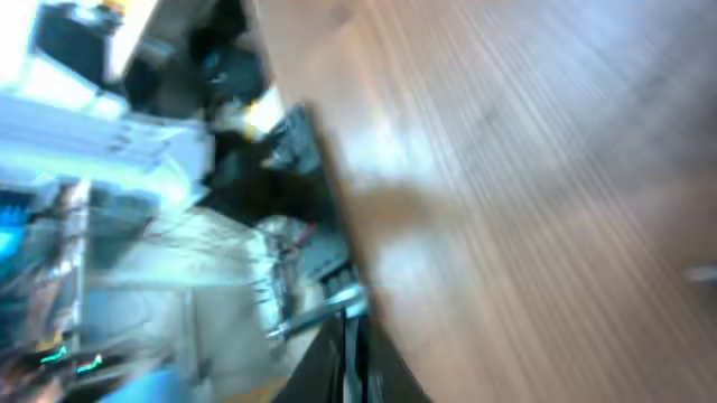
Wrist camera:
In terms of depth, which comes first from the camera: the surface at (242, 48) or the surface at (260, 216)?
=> the surface at (260, 216)
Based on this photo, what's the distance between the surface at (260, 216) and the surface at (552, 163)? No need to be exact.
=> 26 centimetres
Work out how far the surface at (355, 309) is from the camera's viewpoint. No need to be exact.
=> 36 centimetres
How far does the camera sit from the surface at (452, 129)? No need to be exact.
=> 35 centimetres
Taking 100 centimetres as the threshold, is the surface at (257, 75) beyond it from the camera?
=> yes
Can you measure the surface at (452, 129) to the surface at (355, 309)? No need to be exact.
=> 20 centimetres
